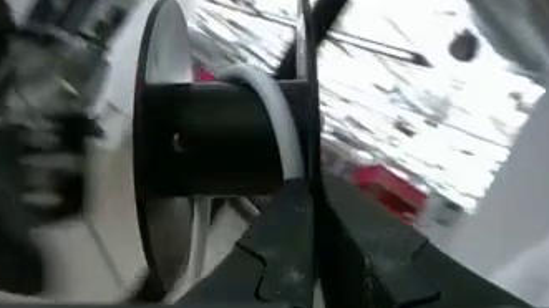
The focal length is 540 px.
Which is the more faraway one, the spot at (291,176) or the spot at (380,279)?
Answer: spot at (291,176)
Depth reading at the spot at (196,178)? In cm, please. Number only.
Answer: 12
Which one is more in the foreground, the spot at (538,149) or the spot at (259,235)?
Answer: spot at (259,235)
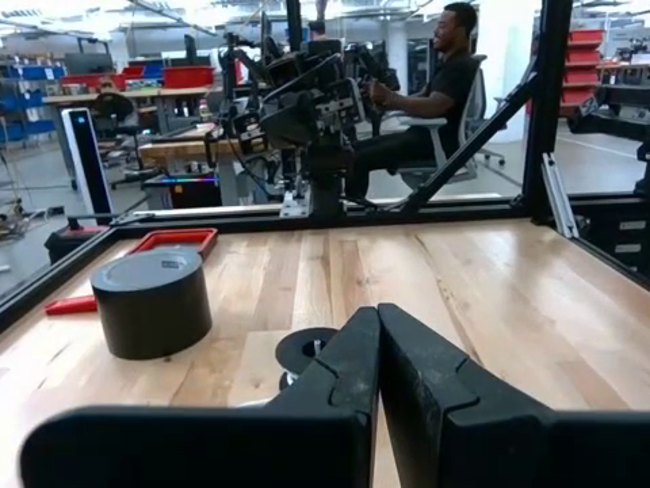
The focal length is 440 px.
Which is the more faraway one, the spot at (211,157) or the spot at (180,304)?
Answer: spot at (211,157)
Depth reading at the person at (444,82)? In cm, please. Number only.
Answer: 247
Which one is more in the foreground, the spot at (4,214) or the spot at (301,403)?
Answer: spot at (301,403)
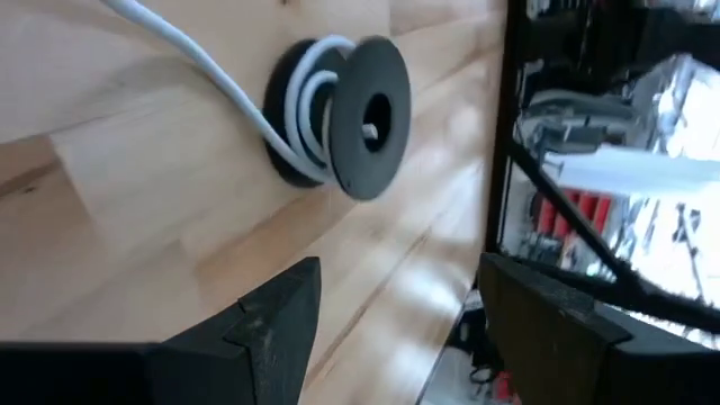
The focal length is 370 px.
Which is the more faraway one, the spot at (88,93) or the spot at (285,228)?
Answer: spot at (285,228)
Depth reading at the spot at (87,104)? In cm, please. Number only.
Answer: 10
Which one is more in the foreground, the spot at (108,161) or the spot at (480,86)?
Answer: spot at (108,161)
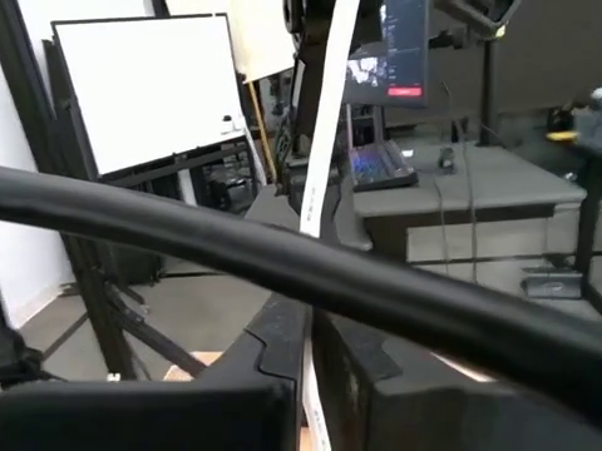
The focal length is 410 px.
Which is the more faraway one, the spot at (580,306) or the spot at (154,67)?
Answer: spot at (154,67)
Depth reading at the spot at (230,295)? In cm, please. Number only.
Answer: 262
Which one is more in the foreground, the spot at (464,218) or the spot at (315,34)?
Answer: spot at (315,34)
